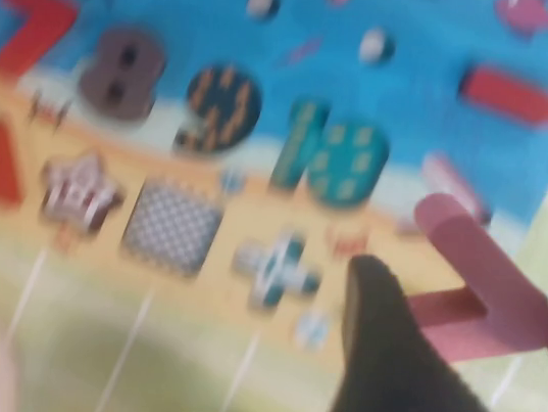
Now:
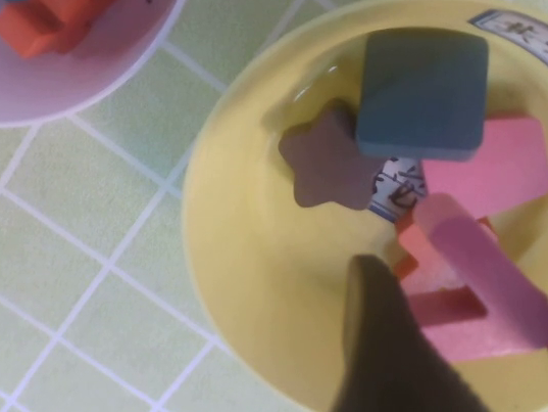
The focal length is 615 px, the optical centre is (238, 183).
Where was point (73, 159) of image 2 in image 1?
out of view
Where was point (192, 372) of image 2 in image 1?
out of view
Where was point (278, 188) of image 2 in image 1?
out of view
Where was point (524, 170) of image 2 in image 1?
out of view
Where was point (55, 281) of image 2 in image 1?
out of view
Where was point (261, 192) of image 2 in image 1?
out of view
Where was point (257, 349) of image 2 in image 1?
out of view
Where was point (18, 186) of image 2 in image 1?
out of view
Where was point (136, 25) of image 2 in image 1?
out of view
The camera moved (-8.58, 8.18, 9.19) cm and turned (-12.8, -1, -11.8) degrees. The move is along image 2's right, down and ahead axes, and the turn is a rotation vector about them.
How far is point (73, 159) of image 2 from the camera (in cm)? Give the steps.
In image 1: out of view, so can't triangulate
Depth by eye ≈ 21.8 cm
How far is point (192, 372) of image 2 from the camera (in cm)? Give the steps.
In image 1: out of view, so can't triangulate
Depth by eye ≈ 23.8 cm
